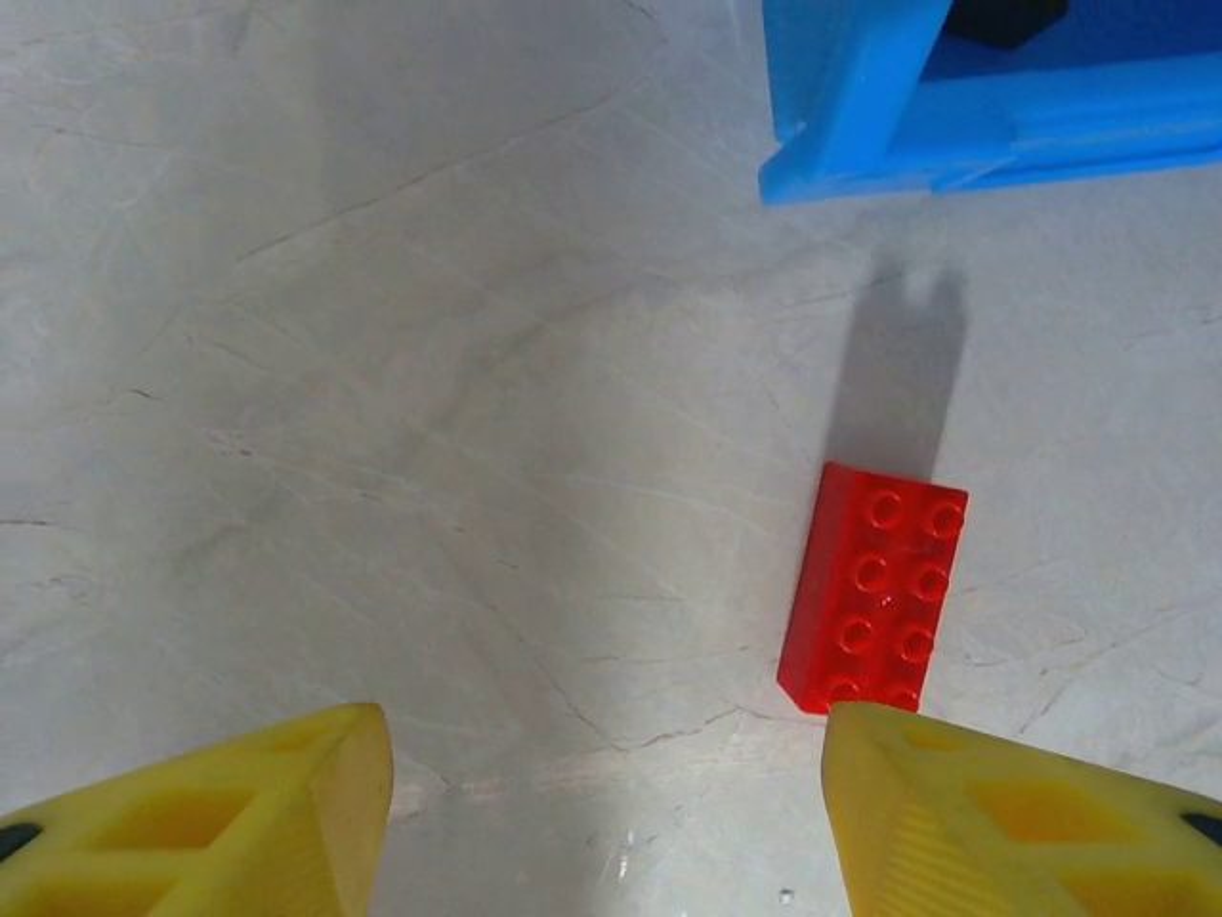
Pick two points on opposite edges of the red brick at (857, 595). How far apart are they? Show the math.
Actual size ≈ 3.6 cm
Endpoints: (798, 582), (940, 613)
Size in the image = √((940 - 798)² + (613 - 582)²) = 145 px
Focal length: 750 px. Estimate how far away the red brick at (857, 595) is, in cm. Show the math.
Distance from the camera = focal length · actual size / size in the image = 750 · 3.6 / 145 = 18.6 cm
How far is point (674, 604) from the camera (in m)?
0.20
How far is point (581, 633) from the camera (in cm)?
20.1
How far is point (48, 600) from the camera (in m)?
0.18
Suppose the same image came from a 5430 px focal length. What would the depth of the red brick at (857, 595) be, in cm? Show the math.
Distance from the camera = focal length · actual size / size in the image = 5430 · 3.6 / 145 = 134.8 cm
